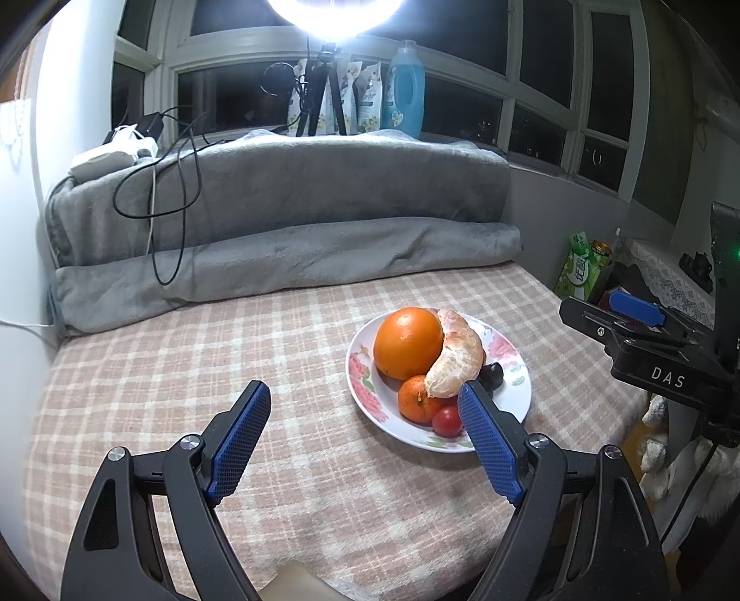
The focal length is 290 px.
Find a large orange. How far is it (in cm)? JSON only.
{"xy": [410, 339], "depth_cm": 23.7}
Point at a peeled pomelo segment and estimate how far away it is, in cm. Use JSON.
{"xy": [461, 359], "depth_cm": 22.1}
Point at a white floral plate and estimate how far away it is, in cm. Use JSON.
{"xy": [373, 391], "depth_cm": 24.0}
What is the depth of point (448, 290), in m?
0.415
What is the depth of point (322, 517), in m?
0.163
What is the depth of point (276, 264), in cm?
36.2
